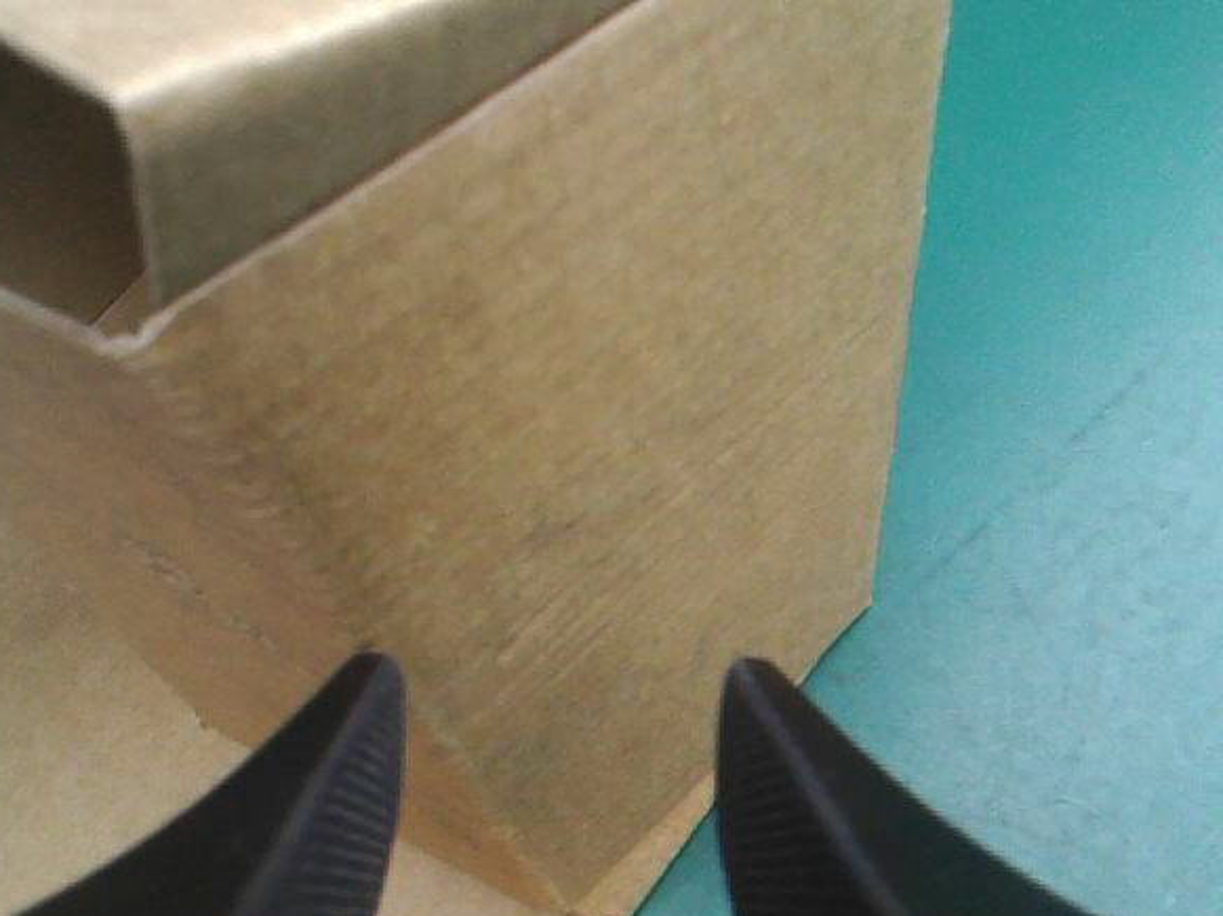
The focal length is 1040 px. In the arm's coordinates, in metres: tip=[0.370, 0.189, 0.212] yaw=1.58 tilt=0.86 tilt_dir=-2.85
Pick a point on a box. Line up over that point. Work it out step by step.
Box: pixel (449, 335)
Going straight down, the gripper lands at: (721, 846)
Offset right in the image ≈ -0.002 m
Offset up in the image ≈ 0.032 m
Image right, in the arm's axes = (cos(yaw), sin(yaw)) = (cos(1.58), sin(1.58)) = (-0.009, 1.000)
Image up, in the arm's axes = (-sin(yaw), cos(yaw)) = (-1.000, -0.009)
Move = offset right · image right + offset up · image up = -0.002 · (-0.009, 1.000) + 0.032 · (-1.000, -0.009) = (-0.032, -0.002) m
Goal = tip + move = (0.370, 0.189) + (-0.032, -0.002) = (0.338, 0.187) m
Length of the move = √((-0.032)² + (-0.002)²) = 0.032 m
Already lined up (within 0.02 m)? 0.032 ≥ 0.02, so no
